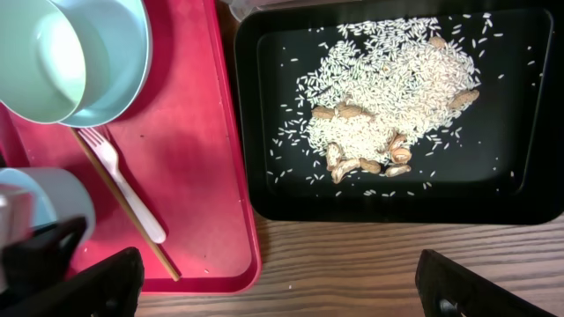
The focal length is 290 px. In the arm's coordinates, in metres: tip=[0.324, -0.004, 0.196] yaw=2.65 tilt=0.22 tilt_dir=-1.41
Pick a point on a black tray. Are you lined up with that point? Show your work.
Black tray: at (512, 131)
Going straight down, the gripper lands at: (307, 142)
Gap right in the picture ≈ 0.184 m
Gap up in the picture ≈ 0.017 m
Picture right, in the arm's axes = (cos(yaw), sin(yaw)) = (cos(2.65), sin(2.65)) = (-0.882, 0.472)
Picture up, in the arm's axes = (-sin(yaw), cos(yaw)) = (-0.472, -0.882)
Move = gap right × picture right + gap up × picture up = 0.184 × (-0.882, 0.472) + 0.017 × (-0.472, -0.882) = (-0.170, 0.072) m
New position = tip + move = (0.324, -0.004) + (-0.170, 0.072) = (0.154, 0.068) m
Length of the move = √((-0.170)² + 0.072²) = 0.185 m
Lined up (within 0.02 m)? 0.185 ≥ 0.02, so no
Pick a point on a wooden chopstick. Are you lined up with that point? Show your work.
Wooden chopstick: at (99, 166)
Going straight down, the gripper lands at: (307, 142)
Gap right in the picture ≈ -0.243 m
Gap up in the picture ≈ -0.038 m
Picture right, in the arm's axes = (cos(yaw), sin(yaw)) = (cos(2.65), sin(2.65)) = (-0.882, 0.472)
Picture up, in the arm's axes = (-sin(yaw), cos(yaw)) = (-0.472, -0.882)
Move = gap right × picture right + gap up × picture up = -0.243 × (-0.882, 0.472) + (-0.038) × (-0.472, -0.882) = (0.232, -0.081) m
New position = tip + move = (0.324, -0.004) + (0.232, -0.081) = (0.556, -0.085) m
Length of the move = √(0.232² + (-0.081)²) = 0.246 m
Lined up (within 0.02 m)? 0.246 ≥ 0.02, so no
